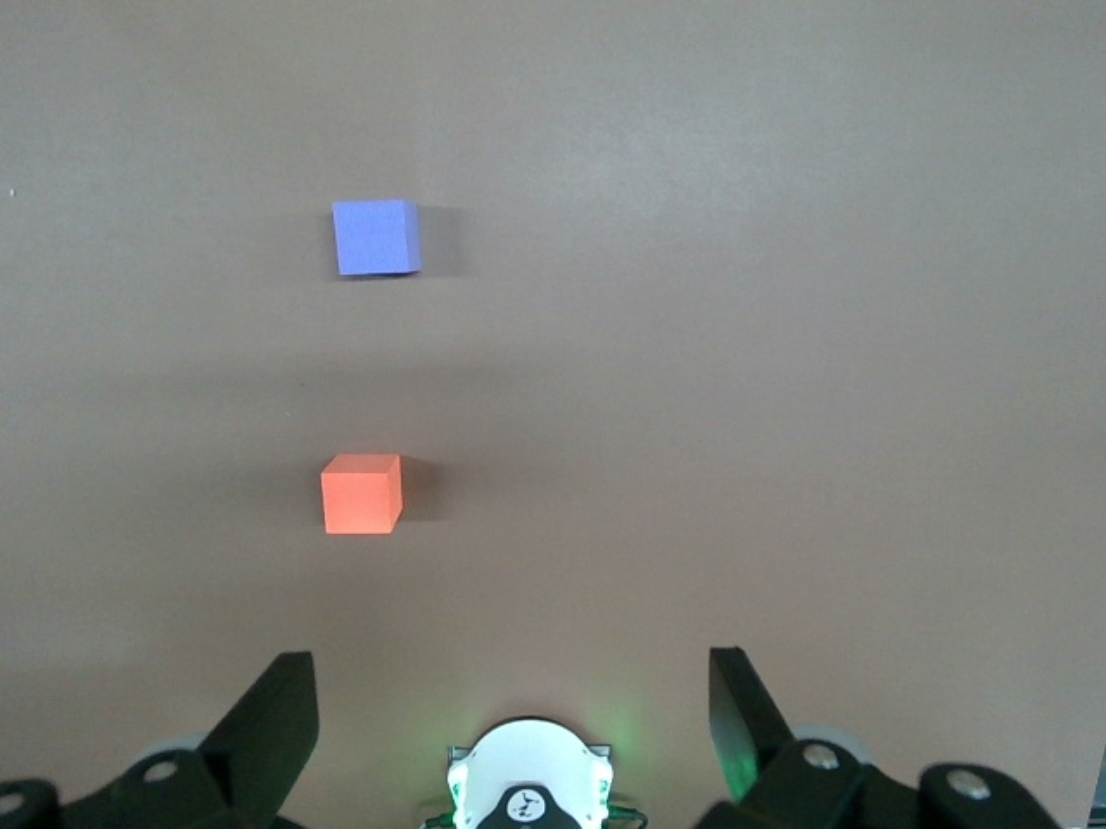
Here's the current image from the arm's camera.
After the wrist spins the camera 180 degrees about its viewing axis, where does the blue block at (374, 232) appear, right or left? right
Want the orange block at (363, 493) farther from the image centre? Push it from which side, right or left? right
